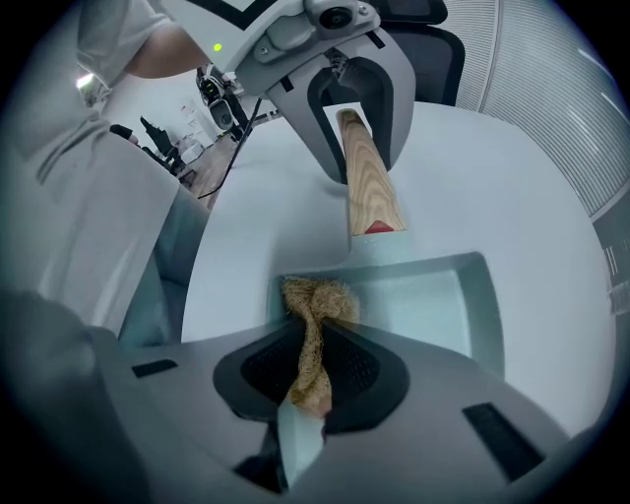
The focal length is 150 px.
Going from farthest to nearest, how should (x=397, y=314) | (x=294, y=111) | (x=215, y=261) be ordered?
(x=215, y=261)
(x=397, y=314)
(x=294, y=111)

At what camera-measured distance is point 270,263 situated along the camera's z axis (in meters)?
0.155

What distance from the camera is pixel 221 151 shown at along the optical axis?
7.029 ft

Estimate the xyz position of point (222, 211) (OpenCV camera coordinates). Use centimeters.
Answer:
(-14.8, -6.0, 20.8)

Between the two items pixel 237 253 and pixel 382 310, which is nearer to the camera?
pixel 382 310

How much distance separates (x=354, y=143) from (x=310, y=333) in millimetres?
161

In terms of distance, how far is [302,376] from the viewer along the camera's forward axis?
0.287 ft

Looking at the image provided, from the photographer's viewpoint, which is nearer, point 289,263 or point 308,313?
point 308,313

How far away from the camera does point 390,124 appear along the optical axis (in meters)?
0.087

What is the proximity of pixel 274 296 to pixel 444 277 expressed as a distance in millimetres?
147

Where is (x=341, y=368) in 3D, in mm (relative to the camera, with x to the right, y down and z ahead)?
(15, 73, 76)

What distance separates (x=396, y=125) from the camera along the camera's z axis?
8.6cm

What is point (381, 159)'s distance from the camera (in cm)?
11.0

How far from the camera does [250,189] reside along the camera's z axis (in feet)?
0.697

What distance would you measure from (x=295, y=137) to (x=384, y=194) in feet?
0.807

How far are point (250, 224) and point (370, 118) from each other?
0.594 ft

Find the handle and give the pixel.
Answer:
(368, 183)

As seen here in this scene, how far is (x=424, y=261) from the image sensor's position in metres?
0.090
